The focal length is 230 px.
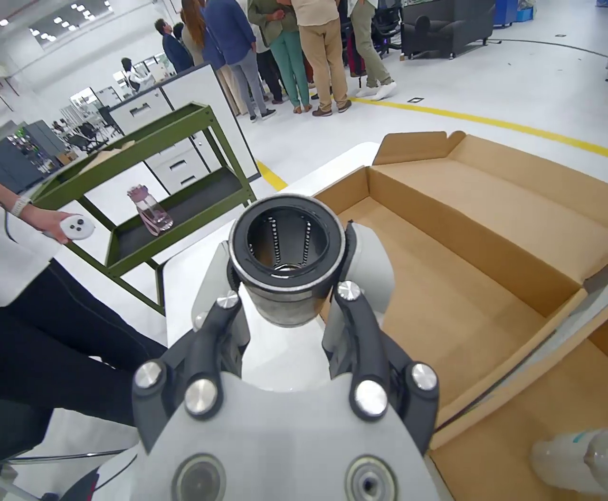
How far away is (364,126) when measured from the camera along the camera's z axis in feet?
6.86

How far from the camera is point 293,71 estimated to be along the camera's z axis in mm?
2691

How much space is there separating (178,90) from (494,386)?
2.22 m

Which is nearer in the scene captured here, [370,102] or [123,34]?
[370,102]

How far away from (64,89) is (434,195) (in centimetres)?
650.8

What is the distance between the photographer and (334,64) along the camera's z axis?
2.24m

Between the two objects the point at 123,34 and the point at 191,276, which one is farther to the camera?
the point at 123,34

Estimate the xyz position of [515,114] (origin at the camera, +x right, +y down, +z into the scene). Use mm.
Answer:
(1579, -913, 1459)

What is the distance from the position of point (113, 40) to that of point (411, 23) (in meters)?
5.22

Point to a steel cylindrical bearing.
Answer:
(285,266)

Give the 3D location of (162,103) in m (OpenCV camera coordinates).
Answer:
(-0.982, -1.052, 1.666)

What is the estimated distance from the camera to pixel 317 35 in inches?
79.91

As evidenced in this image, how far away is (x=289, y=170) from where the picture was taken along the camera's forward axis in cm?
201.4

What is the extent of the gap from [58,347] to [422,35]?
14.141 ft

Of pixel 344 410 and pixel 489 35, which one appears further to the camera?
pixel 489 35

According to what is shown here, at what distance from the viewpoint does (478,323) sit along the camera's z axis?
0.790 feet

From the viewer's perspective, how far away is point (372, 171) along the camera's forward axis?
386mm

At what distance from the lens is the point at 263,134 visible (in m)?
2.92
